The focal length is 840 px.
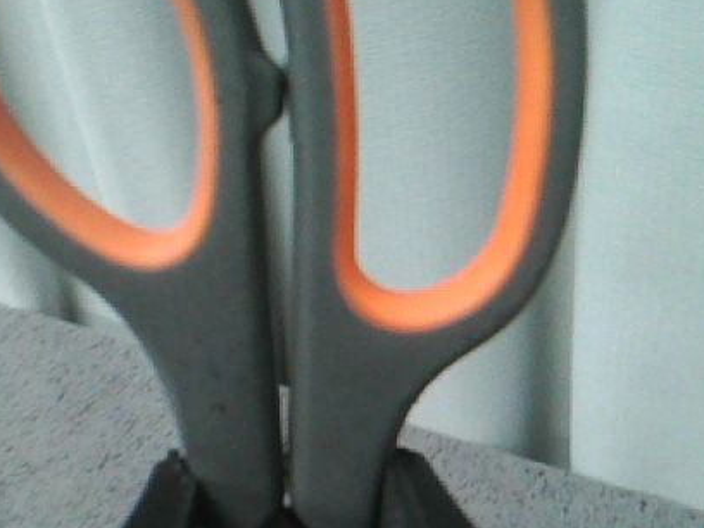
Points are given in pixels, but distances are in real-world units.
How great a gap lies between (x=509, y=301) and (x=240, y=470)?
0.038 m

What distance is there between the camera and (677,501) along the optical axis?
1.201ft

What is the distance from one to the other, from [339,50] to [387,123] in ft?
0.802

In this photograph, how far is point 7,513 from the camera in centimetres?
37.9

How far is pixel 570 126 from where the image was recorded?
105 mm

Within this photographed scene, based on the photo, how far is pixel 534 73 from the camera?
10.4 centimetres

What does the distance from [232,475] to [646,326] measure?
0.884 feet

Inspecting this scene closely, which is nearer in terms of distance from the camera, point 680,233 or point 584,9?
point 584,9

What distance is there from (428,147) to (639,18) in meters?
0.090

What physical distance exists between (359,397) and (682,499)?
0.312 m

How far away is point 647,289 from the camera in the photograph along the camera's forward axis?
1.079ft

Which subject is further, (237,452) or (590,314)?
(590,314)

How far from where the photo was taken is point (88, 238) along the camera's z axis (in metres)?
0.093

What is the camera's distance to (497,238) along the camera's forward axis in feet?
0.343

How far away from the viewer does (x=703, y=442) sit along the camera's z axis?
35.0 cm

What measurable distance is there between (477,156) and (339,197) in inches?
9.93

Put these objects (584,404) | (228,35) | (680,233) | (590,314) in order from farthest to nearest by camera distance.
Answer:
1. (584,404)
2. (590,314)
3. (680,233)
4. (228,35)

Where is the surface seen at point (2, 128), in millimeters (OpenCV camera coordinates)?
(-39, -15, 92)

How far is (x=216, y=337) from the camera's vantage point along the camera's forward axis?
0.097 meters

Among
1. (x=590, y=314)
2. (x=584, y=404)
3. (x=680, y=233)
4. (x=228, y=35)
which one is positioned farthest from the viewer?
(x=584, y=404)

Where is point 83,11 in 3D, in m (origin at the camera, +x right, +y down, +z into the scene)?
(-0.113, -0.106, 0.354)

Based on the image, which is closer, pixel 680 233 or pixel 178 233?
pixel 178 233

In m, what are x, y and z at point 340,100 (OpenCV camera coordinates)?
(-0.001, -0.018, 0.094)
